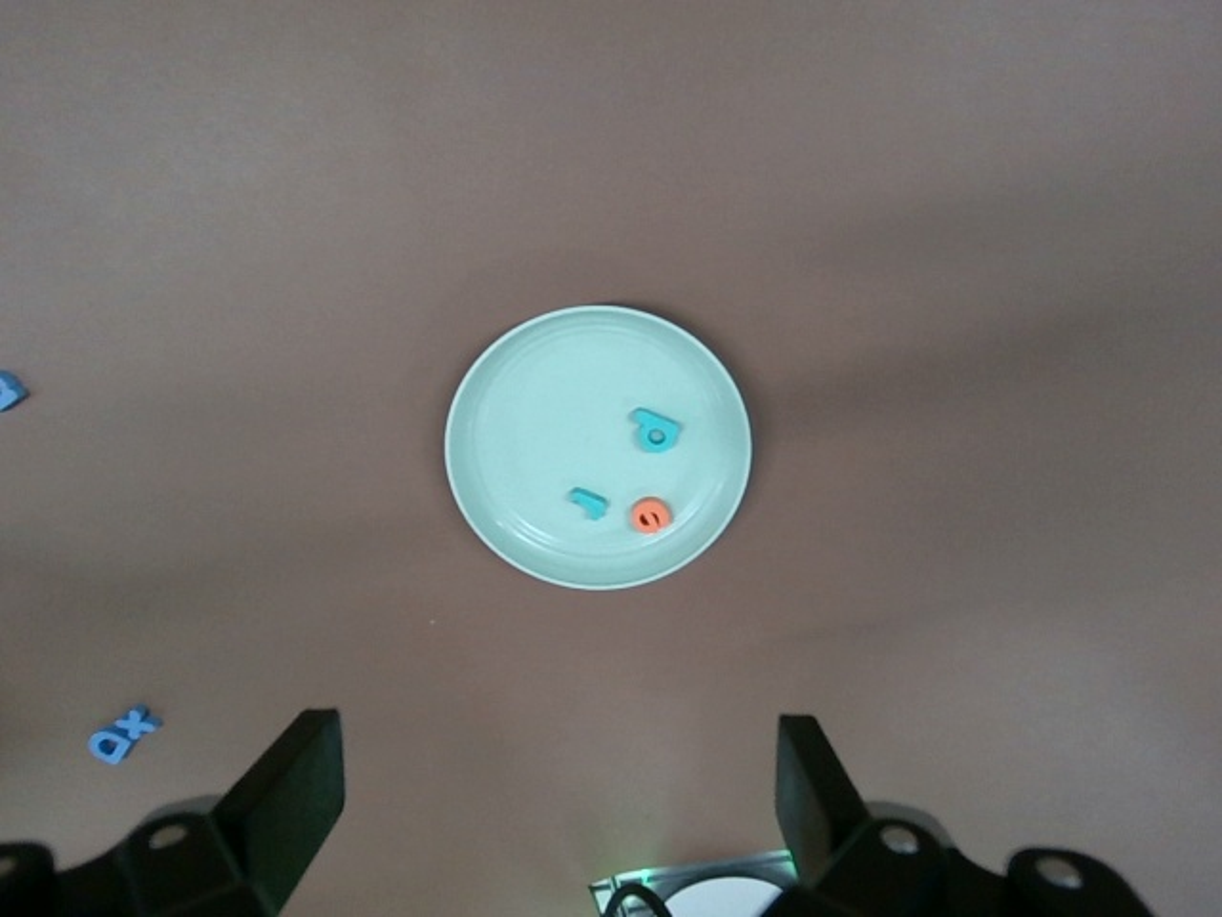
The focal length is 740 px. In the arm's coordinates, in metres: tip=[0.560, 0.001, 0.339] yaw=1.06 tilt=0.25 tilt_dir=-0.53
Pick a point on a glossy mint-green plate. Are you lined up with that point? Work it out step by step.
Glossy mint-green plate: pixel (541, 428)
Spot straight below the gripper: (595, 366)
Offset right in the image ≈ -0.036 m
Offset up in the image ≈ -0.043 m
Image right, in the arm's axes = (cos(yaw), sin(yaw)) = (cos(1.06), sin(1.06)) = (0.489, 0.872)
Image up, in the arm's axes = (-sin(yaw), cos(yaw)) = (-0.872, 0.489)
Move = offset right · image right + offset up · image up = -0.036 · (0.489, 0.872) + (-0.043) · (-0.872, 0.489) = (0.020, -0.052) m
Goal = tip + move = (0.560, 0.001) + (0.020, -0.052) = (0.580, -0.051) m
Distance to move = √(0.020² + (-0.052)²) = 0.056 m
Lined up (within 0.02 m)? 0.056 ≥ 0.02, so no
